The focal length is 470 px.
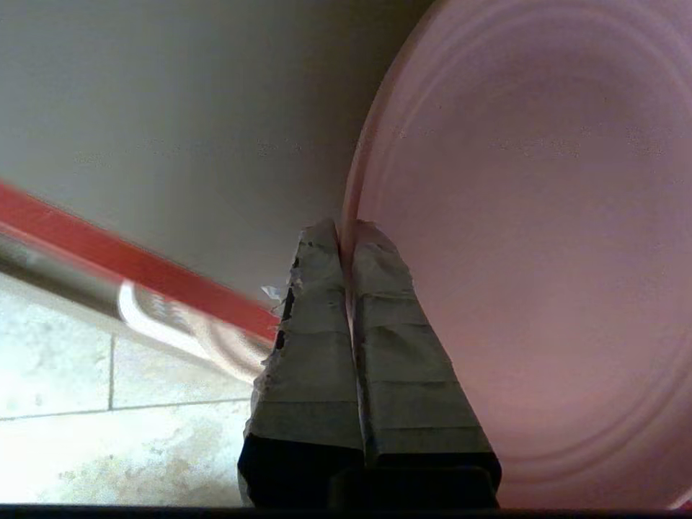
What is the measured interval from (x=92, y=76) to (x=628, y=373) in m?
0.22

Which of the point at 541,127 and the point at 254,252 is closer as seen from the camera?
the point at 254,252

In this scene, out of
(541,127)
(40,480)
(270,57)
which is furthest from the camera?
(40,480)

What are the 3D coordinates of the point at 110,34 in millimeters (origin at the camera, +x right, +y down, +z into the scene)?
(-56, -54, 107)

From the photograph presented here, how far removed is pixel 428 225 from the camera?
0.16 meters

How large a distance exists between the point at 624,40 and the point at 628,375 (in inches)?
5.09

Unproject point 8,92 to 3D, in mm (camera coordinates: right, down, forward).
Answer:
(-76, -38, 99)

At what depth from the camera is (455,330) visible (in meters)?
0.18

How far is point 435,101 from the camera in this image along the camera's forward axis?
152mm

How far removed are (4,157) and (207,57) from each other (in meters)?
0.05

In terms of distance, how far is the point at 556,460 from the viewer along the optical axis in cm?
19.0

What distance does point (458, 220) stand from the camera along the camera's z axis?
168mm

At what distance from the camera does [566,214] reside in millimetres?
185

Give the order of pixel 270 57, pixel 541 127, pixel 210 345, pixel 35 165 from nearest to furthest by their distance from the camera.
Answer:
pixel 35 165, pixel 270 57, pixel 541 127, pixel 210 345

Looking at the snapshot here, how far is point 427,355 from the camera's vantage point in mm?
90

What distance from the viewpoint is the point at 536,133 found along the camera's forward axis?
0.17 meters

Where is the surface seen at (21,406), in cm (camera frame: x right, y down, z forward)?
(-38.8, 17.6, 52.5)

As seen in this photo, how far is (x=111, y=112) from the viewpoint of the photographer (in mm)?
109

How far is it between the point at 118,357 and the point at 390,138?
54.8 cm

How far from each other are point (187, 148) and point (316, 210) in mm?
40

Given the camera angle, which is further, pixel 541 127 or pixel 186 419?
pixel 186 419

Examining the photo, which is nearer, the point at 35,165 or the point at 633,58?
the point at 35,165

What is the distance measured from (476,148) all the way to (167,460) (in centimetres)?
61.7
